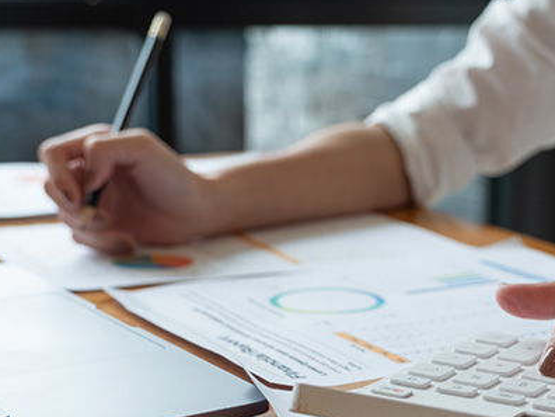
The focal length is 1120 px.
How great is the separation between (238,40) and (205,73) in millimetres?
104

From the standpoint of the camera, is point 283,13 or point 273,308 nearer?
point 273,308

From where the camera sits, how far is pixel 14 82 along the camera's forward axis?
230cm

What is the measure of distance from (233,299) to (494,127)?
459 millimetres

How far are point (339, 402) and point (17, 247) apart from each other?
525mm

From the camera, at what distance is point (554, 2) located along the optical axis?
1.12 metres

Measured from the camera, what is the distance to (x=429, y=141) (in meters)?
1.12

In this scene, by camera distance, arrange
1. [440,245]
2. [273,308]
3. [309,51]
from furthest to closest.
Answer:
1. [309,51]
2. [440,245]
3. [273,308]

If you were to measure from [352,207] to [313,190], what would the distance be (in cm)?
5

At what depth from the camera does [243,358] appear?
25.6 inches

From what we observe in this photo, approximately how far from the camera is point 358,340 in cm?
69

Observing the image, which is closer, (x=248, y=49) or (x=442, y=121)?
(x=442, y=121)

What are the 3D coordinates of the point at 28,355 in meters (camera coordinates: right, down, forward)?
(-0.14, 0.08, 0.64)

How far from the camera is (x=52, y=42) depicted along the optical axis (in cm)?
229

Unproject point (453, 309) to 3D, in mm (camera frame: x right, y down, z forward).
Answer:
(121, 69, 760)

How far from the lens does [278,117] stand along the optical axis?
2585mm

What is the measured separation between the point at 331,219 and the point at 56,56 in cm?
137

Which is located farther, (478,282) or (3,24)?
(3,24)

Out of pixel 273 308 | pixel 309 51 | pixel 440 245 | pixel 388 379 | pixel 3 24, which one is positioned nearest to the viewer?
pixel 388 379

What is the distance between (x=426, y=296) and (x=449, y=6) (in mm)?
1825

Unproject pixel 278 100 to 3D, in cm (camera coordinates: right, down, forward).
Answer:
(0, -25, 258)

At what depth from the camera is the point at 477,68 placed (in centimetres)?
114

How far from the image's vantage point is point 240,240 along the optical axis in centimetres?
100
